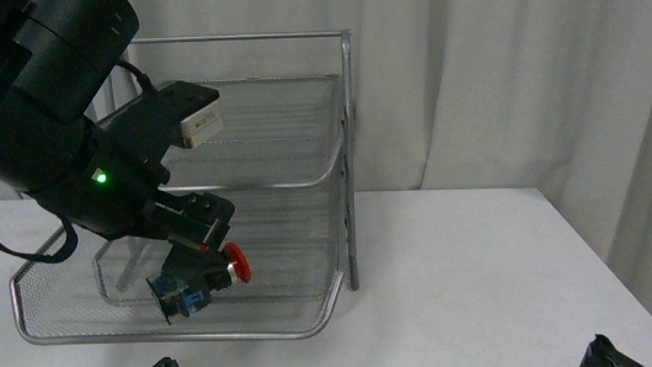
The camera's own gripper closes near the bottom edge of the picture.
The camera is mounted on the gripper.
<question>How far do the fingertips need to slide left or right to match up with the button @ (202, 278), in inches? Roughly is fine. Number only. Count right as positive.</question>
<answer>-4</answer>
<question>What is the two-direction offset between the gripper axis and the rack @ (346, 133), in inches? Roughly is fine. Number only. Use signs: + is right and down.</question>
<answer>(1, 3)</answer>
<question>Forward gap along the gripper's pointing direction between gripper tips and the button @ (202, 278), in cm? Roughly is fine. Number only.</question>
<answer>23</answer>
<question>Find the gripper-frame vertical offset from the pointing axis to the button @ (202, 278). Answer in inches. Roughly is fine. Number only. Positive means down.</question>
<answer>5</answer>
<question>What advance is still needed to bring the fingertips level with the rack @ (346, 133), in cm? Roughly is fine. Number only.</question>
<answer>40</answer>
